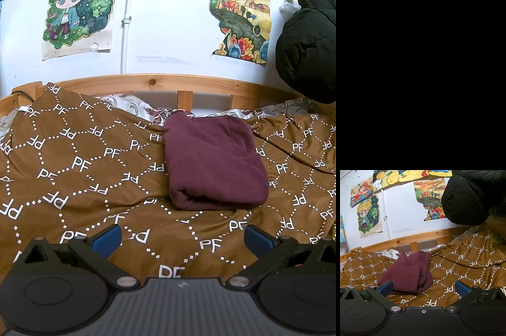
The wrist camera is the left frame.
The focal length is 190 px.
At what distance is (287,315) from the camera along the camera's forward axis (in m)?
0.033

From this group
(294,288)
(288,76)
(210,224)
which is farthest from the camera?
(288,76)

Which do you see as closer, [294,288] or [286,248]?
[294,288]

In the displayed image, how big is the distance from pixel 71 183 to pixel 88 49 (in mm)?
499

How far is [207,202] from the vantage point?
0.303m

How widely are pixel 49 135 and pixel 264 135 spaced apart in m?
0.506

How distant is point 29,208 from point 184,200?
0.229 metres

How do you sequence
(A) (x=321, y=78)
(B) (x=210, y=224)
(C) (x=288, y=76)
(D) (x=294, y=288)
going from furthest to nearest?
(C) (x=288, y=76) → (A) (x=321, y=78) → (B) (x=210, y=224) → (D) (x=294, y=288)

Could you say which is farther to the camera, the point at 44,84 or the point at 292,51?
the point at 44,84

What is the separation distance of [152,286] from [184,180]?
223mm

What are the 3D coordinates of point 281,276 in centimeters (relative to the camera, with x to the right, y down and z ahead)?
(4.0, 3.9, 5.2)

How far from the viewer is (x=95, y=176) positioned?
32.4 centimetres

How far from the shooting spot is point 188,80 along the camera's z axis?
1.860 ft

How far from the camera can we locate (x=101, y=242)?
104mm

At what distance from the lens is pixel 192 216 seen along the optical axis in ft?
1.000

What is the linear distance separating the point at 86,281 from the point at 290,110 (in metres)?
0.687

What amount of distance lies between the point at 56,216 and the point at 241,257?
26.9 cm

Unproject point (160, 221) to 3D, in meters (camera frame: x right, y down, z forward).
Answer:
(-0.012, 0.080, 0.283)

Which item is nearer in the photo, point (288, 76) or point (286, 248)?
point (286, 248)

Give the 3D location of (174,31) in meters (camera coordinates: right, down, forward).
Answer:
(0.012, -0.468, 0.537)

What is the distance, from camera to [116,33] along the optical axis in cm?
51.2

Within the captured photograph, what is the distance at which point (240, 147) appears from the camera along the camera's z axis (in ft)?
1.276

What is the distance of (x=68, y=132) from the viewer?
0.350 metres
